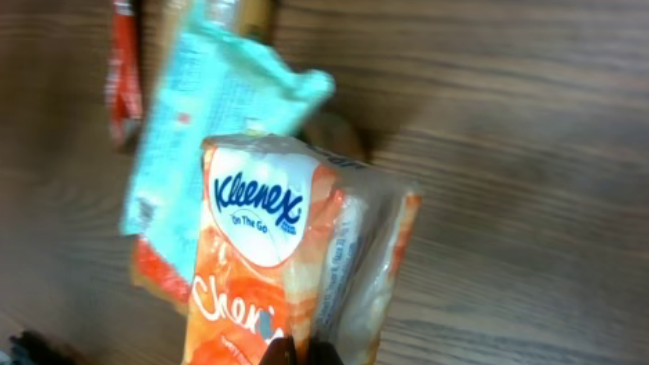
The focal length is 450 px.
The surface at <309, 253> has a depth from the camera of 88 mm.
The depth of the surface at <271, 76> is 169 mm.
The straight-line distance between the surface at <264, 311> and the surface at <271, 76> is 99 mm.
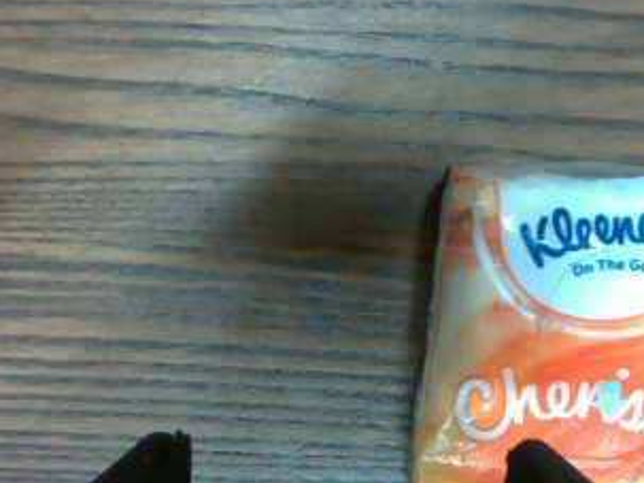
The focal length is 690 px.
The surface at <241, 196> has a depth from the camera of 144 mm.
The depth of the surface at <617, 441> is 122 mm.
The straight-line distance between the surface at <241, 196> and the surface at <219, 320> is 27 mm.
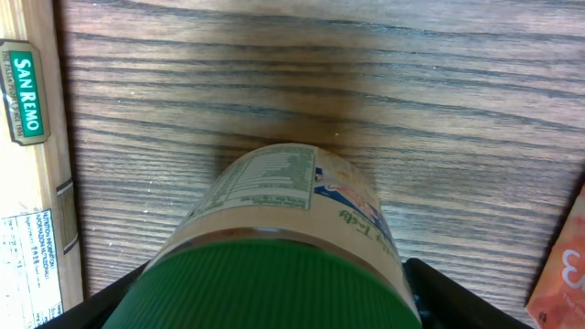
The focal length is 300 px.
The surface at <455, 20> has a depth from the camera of 90 mm.
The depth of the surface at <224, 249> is 63 mm.
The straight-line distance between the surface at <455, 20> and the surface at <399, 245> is 83 mm.
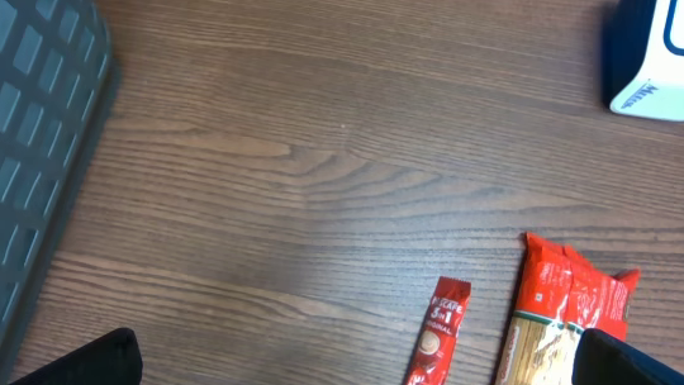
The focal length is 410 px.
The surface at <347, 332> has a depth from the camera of 320 mm.
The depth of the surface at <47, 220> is 293 mm.
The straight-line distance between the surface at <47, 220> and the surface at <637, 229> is 469 mm.
